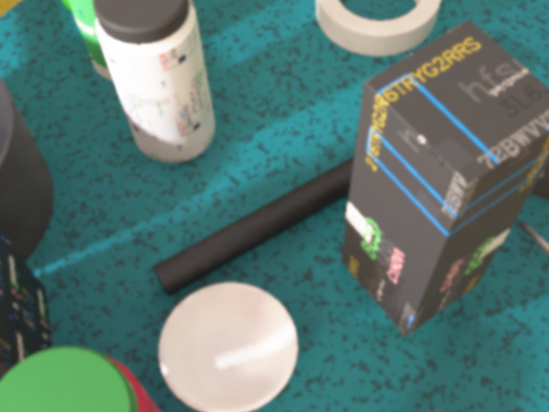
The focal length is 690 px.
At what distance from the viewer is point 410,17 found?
601 mm

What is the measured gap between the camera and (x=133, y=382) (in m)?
0.361

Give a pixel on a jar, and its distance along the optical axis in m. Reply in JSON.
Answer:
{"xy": [156, 60], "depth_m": 0.456}

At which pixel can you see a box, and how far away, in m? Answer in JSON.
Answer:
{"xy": [444, 170], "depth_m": 0.318}

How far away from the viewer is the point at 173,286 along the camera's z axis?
48.6 cm

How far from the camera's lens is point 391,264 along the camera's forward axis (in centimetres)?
43.3

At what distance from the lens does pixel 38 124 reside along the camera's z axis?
1.922 ft

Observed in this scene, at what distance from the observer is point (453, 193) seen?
0.322m

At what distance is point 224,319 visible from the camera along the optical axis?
0.487 metres
